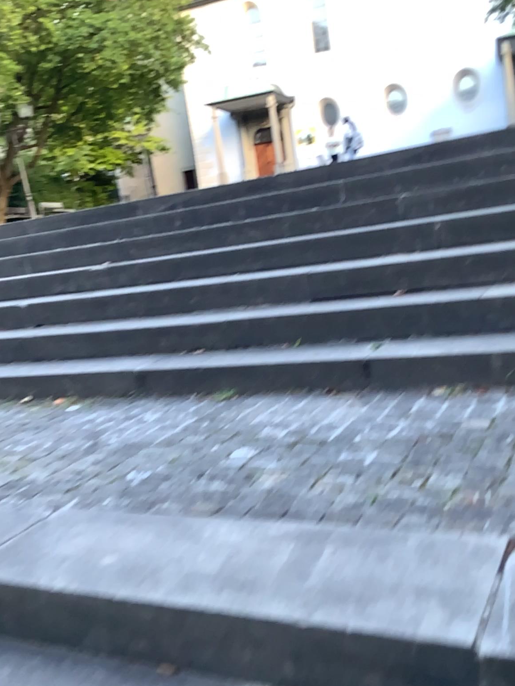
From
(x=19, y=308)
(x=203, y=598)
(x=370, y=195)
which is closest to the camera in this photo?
(x=203, y=598)

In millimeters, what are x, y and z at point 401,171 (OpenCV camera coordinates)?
(894, -1068, 4338)

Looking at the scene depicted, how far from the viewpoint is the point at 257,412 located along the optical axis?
2.90 meters

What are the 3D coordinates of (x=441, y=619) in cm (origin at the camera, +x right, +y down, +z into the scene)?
(31, 47, 122)

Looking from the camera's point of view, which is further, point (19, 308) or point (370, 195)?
point (19, 308)

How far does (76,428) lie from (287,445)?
1066 millimetres

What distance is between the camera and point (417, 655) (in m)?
1.16

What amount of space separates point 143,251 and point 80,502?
2758mm

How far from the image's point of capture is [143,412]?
317cm

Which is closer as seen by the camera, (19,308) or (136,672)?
(136,672)

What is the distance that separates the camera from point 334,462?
2.10 meters

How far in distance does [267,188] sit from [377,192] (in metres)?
0.82

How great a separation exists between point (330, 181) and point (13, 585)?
3.43 metres

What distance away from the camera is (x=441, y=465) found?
6.35 ft

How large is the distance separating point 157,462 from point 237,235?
7.23 feet

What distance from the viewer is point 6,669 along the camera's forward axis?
61.0 inches

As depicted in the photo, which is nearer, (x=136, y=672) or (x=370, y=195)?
(x=136, y=672)

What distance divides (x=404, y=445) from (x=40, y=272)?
3479 mm

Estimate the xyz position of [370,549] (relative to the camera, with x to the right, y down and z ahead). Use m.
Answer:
(0.24, 0.43, 1.50)

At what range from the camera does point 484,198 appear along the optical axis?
3.63 m

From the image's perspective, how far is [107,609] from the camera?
146 centimetres

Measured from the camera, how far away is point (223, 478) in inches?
82.5

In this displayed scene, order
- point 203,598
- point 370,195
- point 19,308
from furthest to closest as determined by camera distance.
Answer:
point 19,308, point 370,195, point 203,598
